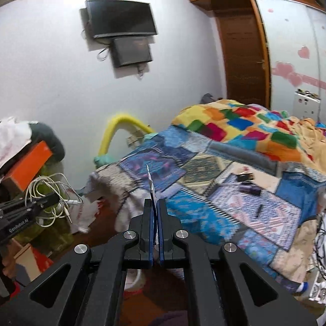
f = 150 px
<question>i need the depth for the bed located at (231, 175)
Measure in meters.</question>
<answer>0.548 m</answer>
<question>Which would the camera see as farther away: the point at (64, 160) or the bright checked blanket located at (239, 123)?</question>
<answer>the point at (64, 160)</answer>
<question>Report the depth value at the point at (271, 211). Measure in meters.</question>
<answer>0.381 m</answer>
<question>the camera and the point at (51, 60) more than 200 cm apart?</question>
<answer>no</answer>
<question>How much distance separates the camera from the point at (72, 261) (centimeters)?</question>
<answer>5.2 cm</answer>
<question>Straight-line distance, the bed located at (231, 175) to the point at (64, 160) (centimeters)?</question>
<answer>116.3 cm</answer>
